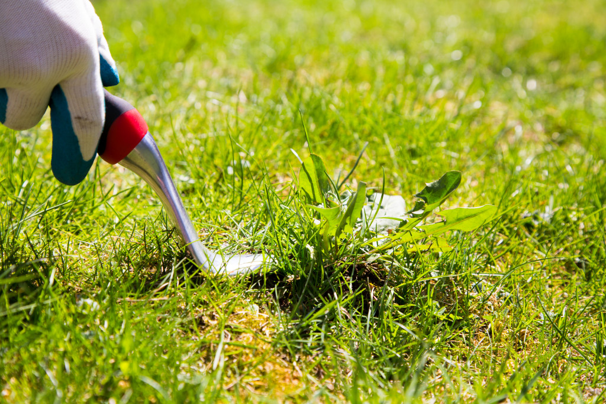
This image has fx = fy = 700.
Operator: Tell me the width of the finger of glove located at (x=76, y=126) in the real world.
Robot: 2.7 cm
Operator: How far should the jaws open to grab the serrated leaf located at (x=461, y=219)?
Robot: 1.5 cm
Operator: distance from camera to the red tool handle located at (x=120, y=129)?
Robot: 38.1 cm
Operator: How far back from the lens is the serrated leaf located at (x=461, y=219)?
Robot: 42.2 cm
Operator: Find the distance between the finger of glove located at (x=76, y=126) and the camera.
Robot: 36.8 cm
